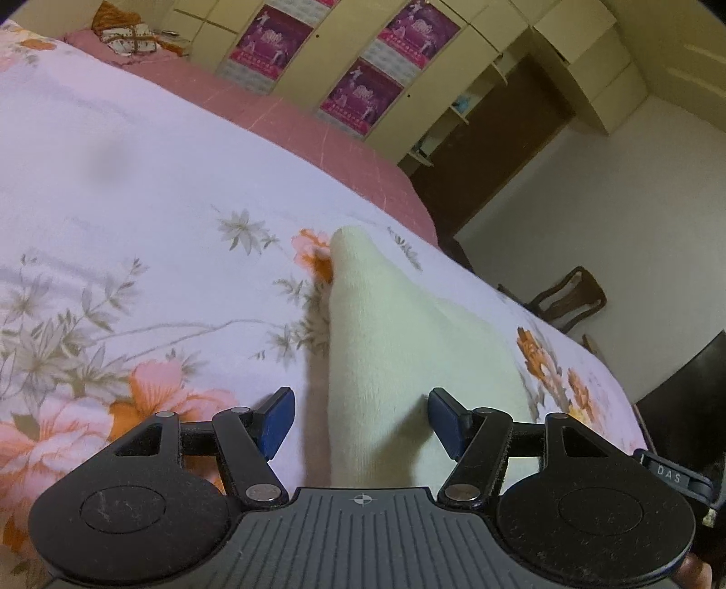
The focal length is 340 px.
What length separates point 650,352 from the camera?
1605mm

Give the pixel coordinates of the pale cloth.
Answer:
(399,344)

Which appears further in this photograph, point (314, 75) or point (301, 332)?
point (314, 75)

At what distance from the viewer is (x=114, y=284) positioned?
137mm

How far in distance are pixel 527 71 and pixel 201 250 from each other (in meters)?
3.303

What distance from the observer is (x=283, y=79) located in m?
1.746

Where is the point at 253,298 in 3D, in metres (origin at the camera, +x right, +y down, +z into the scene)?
(-0.069, -0.010, 0.199)

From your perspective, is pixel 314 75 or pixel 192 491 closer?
pixel 192 491

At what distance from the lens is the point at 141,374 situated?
4.92 inches

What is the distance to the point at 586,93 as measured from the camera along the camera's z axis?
1965 mm

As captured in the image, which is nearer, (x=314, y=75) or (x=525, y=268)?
(x=314, y=75)

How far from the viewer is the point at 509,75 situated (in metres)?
2.220

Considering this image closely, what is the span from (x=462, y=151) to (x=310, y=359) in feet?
10.227

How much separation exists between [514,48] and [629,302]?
2264 mm

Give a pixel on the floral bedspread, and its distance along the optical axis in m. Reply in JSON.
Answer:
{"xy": [135, 217], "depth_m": 0.166}

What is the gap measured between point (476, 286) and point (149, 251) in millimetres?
368

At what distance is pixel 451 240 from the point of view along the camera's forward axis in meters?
3.490

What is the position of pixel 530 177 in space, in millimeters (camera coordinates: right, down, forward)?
(1664, -1386, 2944)

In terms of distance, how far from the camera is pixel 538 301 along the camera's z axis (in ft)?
7.886
